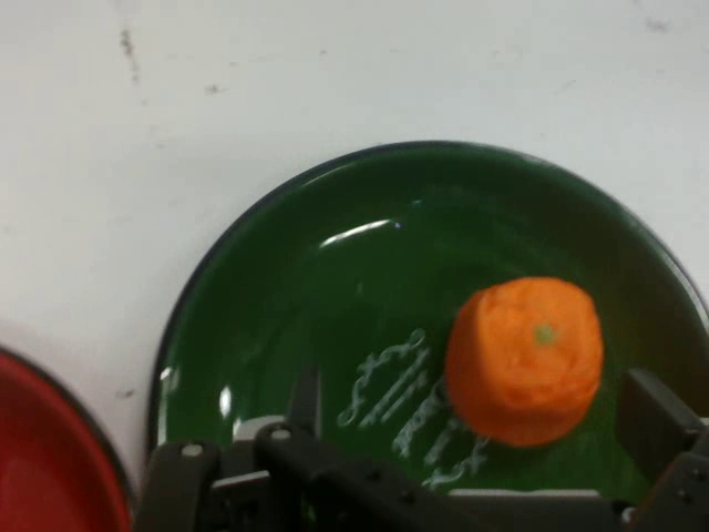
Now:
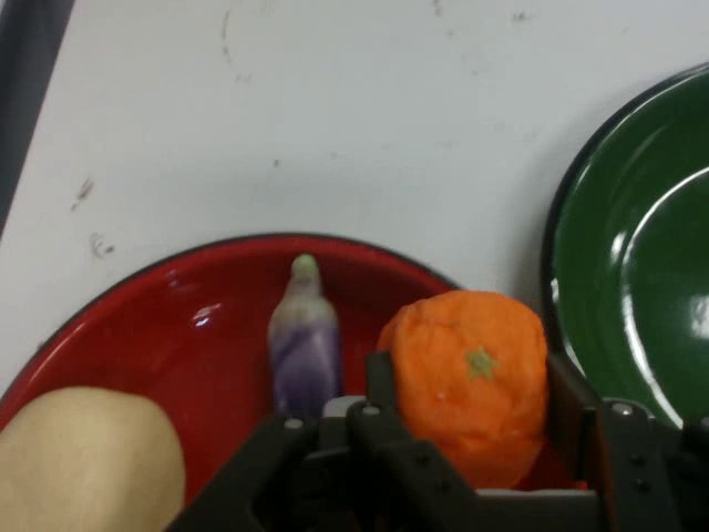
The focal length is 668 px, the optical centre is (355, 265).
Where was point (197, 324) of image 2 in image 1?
out of view
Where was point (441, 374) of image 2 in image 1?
moved
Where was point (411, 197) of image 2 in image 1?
[76, 280]
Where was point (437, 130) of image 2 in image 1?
[112, 208]
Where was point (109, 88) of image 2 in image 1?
out of view
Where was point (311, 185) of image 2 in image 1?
out of view
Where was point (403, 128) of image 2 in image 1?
[80, 205]
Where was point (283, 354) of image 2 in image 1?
out of view
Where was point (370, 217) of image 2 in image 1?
[32, 301]
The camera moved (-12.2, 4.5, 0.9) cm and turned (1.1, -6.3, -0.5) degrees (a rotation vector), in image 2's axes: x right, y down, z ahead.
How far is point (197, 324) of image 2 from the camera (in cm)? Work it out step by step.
In image 1: out of view, so can't triangulate
Estimated depth ≈ 30.0 cm
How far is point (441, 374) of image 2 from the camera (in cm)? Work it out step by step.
In image 1: it moved, so can't triangulate
Estimated depth ≈ 16.3 cm
